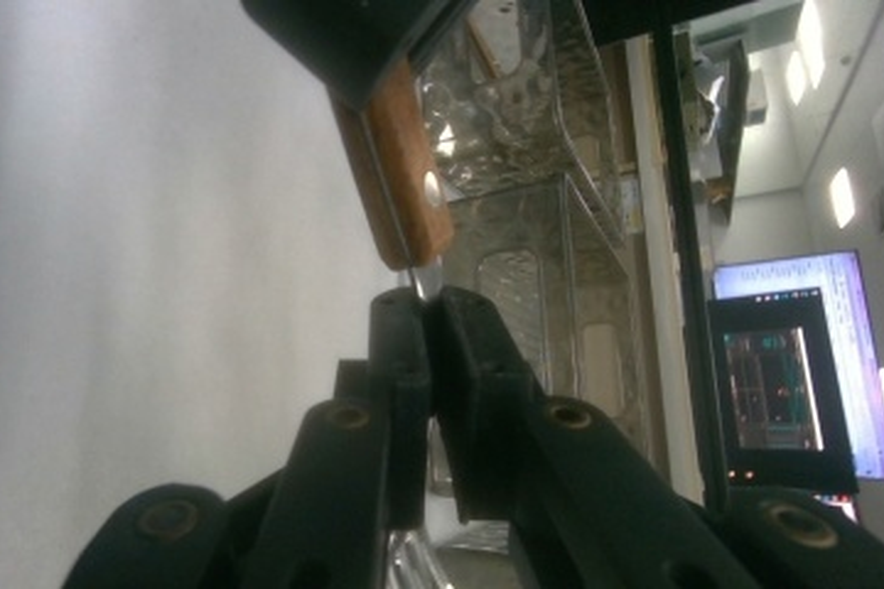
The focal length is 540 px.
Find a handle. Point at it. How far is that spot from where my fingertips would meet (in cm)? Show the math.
Where the fingertips would meet: pixel (422, 325), depth ≈ 11.2 cm
Handle: pixel (381, 131), depth ≈ 8.2 cm
Ahead = object depth - fingertip depth = 8.2 - 11.2 = -3.0 cm
Right of the fingertips ≈ -0.9 cm
Down from the fingertips ≈ -3.2 cm
Distance = √(ahead² + right² + down²) = √((-3.0)² + (-0.9)² + (-3.2)²) = 4.5 cm
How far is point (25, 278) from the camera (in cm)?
11.4
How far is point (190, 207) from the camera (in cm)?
15.5
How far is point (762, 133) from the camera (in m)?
3.68
